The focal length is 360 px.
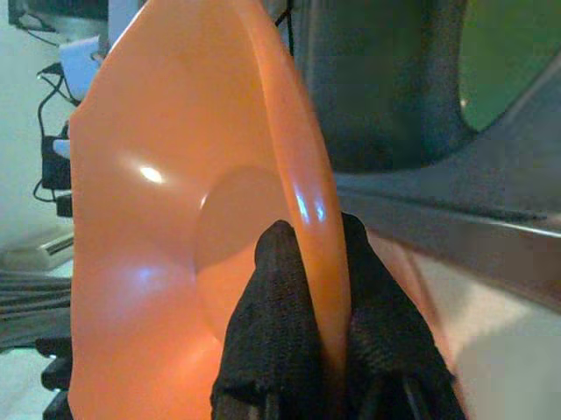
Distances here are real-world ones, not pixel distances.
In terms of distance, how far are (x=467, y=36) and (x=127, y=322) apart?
1.334 feet

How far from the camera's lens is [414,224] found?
163 millimetres

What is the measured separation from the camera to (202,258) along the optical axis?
0.198 metres

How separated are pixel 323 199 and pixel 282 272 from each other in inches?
0.63

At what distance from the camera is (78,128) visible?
0.615 ft

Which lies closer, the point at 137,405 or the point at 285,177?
the point at 285,177

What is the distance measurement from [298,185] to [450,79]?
1.287ft

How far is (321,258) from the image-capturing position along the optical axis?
0.204ft

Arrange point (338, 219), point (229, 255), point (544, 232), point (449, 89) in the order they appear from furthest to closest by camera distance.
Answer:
point (449, 89), point (229, 255), point (544, 232), point (338, 219)

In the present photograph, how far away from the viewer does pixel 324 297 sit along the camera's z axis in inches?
2.41

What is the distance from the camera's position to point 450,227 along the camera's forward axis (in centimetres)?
13.9

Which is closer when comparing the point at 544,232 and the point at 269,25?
the point at 269,25

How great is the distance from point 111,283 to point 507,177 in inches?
8.06

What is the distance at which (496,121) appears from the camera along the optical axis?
0.123m

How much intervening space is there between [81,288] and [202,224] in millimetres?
83

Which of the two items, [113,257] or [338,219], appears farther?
[113,257]

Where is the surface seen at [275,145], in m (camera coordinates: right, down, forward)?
(-0.002, -0.012, 0.068)

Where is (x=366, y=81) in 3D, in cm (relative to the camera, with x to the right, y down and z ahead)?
(9.4, -15.0, 40.9)

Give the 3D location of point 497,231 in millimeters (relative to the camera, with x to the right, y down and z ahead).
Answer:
(69, 7, 115)

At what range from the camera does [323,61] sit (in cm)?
40.6

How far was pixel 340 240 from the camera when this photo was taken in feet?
0.208

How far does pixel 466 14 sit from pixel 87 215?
1.333ft

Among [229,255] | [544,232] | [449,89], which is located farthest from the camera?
[449,89]
